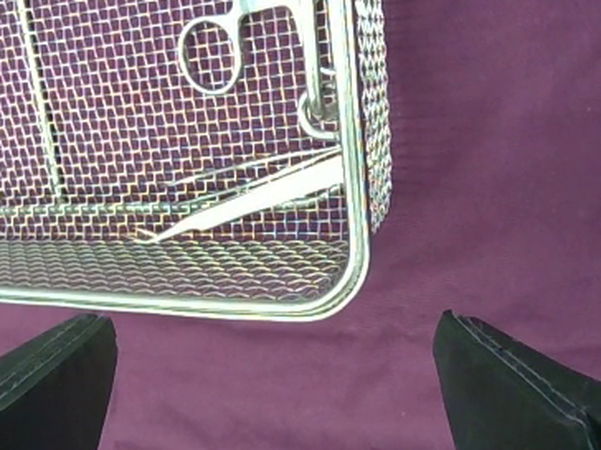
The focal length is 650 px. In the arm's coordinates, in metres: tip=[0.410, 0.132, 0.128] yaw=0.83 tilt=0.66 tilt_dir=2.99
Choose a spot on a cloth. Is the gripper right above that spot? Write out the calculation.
Cloth: at (596, 5)
Going straight down, the gripper lands at: (360, 224)
Offset right in the picture ≈ 0.064 m
Offset up in the picture ≈ 0.071 m
Picture right, in the arm's axes = (cos(yaw), sin(yaw)) = (cos(0.83), sin(0.83)) = (0.675, 0.738)
Picture up, in the arm's axes = (-sin(yaw), cos(yaw)) = (-0.738, 0.675)
Move = offset right × picture right + offset up × picture up = 0.064 × (0.675, 0.738) + 0.071 × (-0.738, 0.675) = (-0.009, 0.095) m
New position = tip + move = (0.410, 0.132) + (-0.009, 0.095) = (0.401, 0.227) m
Length of the move = √((-0.009)² + 0.095²) = 0.095 m
Lined up (within 0.02 m)? 0.095 ≥ 0.02, so no
